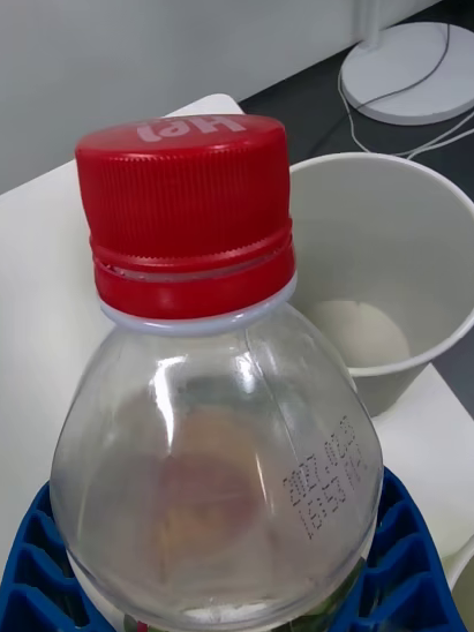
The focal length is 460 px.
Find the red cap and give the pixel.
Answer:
[187,215]

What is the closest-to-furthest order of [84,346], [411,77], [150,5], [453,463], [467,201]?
[467,201], [453,463], [84,346], [150,5], [411,77]

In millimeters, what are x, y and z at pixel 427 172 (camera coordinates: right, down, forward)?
(160, -121, 380)

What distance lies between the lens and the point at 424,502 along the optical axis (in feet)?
1.551

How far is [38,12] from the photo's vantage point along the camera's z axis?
1.328 metres

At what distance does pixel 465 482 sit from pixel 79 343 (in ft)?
1.668

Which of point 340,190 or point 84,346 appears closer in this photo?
point 340,190

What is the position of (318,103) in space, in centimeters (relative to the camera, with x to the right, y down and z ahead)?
(34.4, -89.5, 188.4)

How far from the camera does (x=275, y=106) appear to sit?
1924 millimetres

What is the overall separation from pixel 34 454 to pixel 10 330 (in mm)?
202

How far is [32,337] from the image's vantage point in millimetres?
660

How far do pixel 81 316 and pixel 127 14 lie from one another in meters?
1.284

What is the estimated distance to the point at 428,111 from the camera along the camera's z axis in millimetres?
1676

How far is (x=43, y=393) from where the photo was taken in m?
0.612

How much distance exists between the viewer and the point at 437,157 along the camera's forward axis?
63.93 inches

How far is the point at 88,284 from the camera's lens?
0.690 m

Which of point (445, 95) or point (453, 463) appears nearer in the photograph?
point (453, 463)

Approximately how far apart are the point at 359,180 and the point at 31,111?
1523 mm
